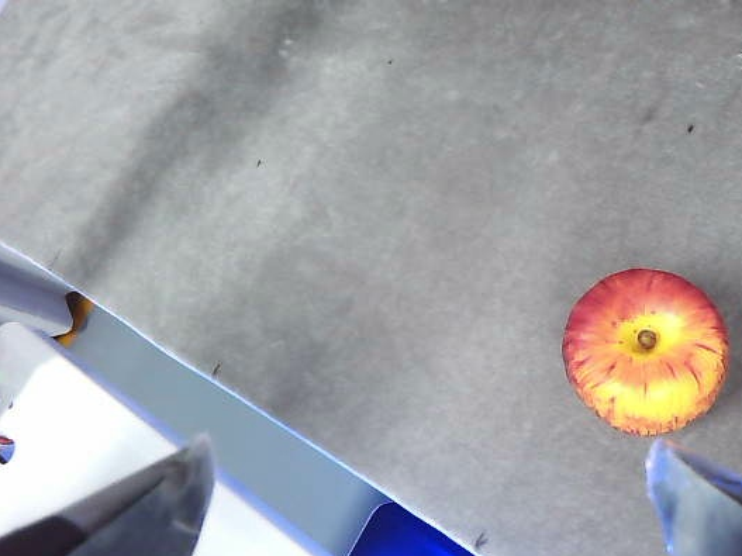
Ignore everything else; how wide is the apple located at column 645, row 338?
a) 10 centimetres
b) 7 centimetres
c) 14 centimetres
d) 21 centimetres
b) 7 centimetres
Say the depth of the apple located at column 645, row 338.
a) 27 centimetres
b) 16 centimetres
a) 27 centimetres
